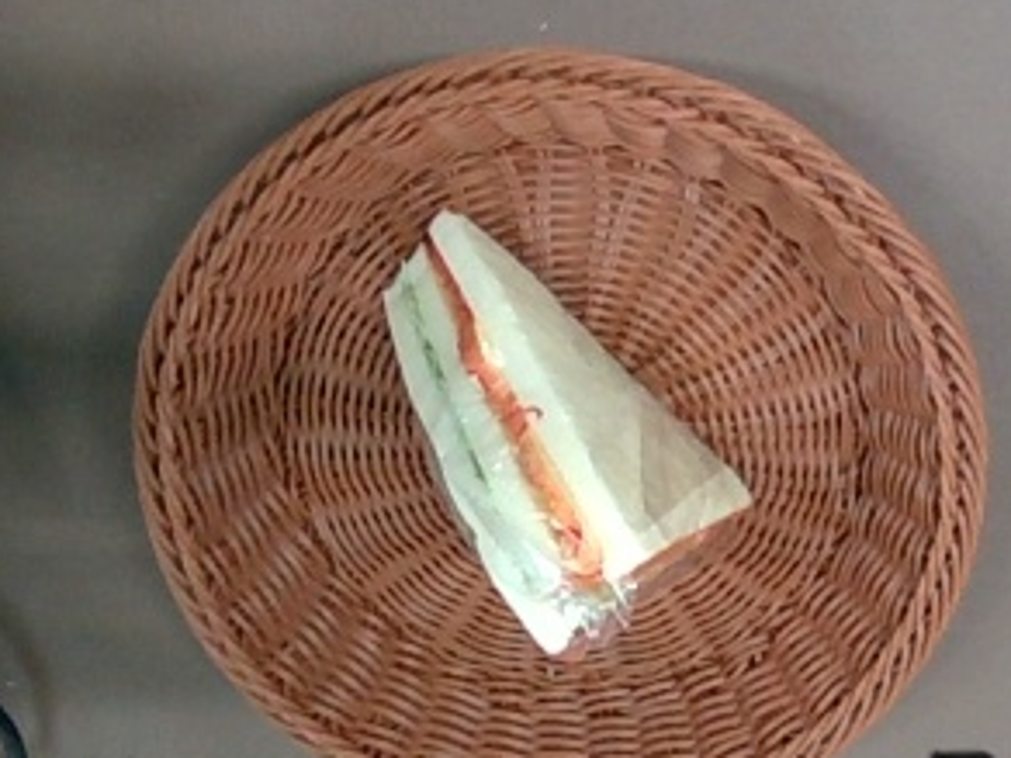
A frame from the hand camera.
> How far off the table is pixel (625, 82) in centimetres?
5.5
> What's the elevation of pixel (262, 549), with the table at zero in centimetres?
3.1
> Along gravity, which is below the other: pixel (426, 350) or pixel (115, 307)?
pixel (115, 307)
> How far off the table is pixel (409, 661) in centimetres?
2.1
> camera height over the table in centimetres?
47.7
